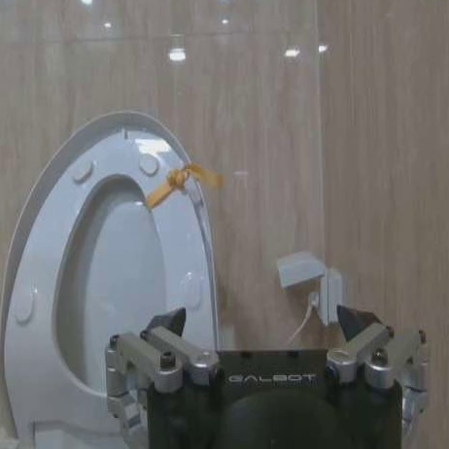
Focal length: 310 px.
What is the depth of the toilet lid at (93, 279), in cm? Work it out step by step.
Physical size ≈ 38.9 cm
Endpoints: (5, 279), (213, 279)
Size in pixels = 213 - 5 = 208 px
Distance from the camera = focal length × physical size / size in pixels = 310 × 38.9 / 208 = 58.0 cm
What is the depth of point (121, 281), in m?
0.626
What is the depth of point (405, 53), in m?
0.469
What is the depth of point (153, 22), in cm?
88.6
